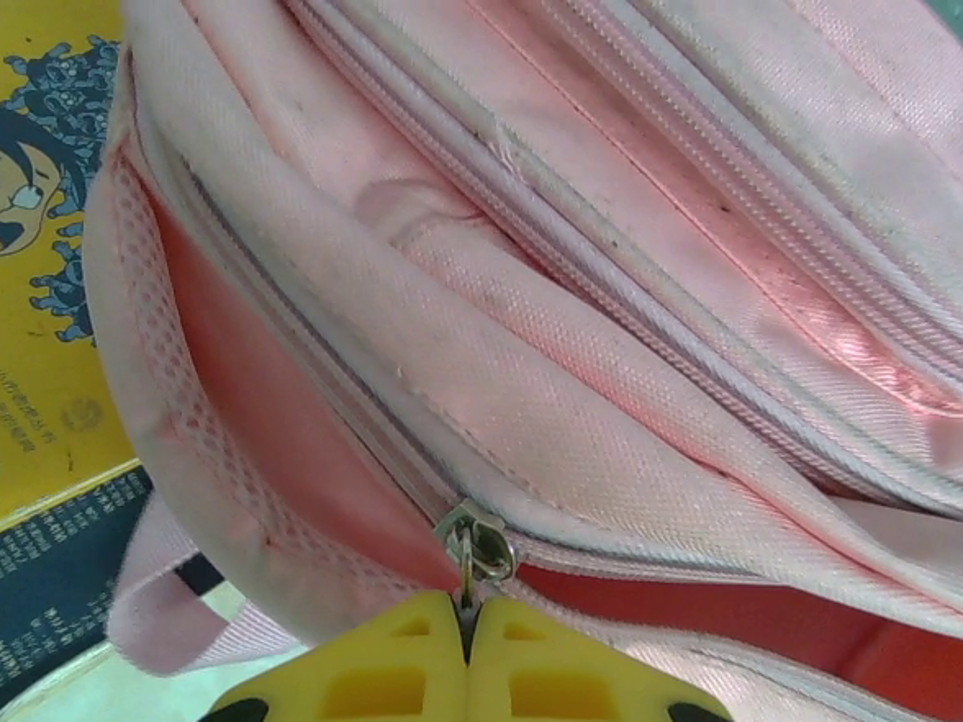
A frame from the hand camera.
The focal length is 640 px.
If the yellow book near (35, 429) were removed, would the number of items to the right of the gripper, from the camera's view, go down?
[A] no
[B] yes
A
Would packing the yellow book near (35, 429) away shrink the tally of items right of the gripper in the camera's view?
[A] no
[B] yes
A
